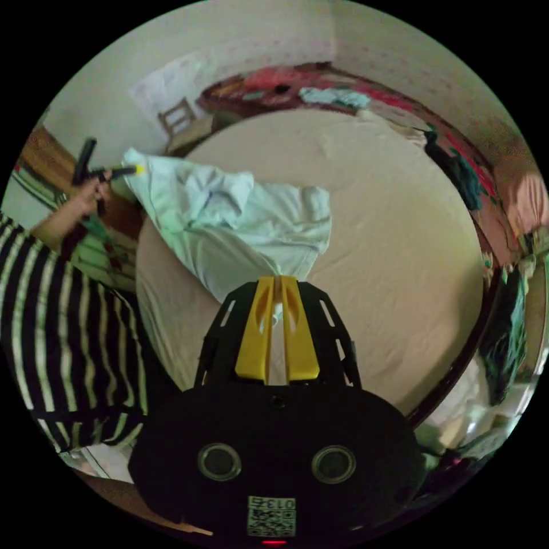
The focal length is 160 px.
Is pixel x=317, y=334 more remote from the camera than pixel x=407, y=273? no
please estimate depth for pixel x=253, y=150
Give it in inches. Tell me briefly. 16.2 in, roughly.
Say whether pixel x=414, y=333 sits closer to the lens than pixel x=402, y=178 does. yes
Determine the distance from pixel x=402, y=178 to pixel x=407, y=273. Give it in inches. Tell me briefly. Straight line: 11.9 in.
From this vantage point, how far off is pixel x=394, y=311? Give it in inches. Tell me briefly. 10.5 in or so.
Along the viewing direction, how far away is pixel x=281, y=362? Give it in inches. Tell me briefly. 11.2 in or so.
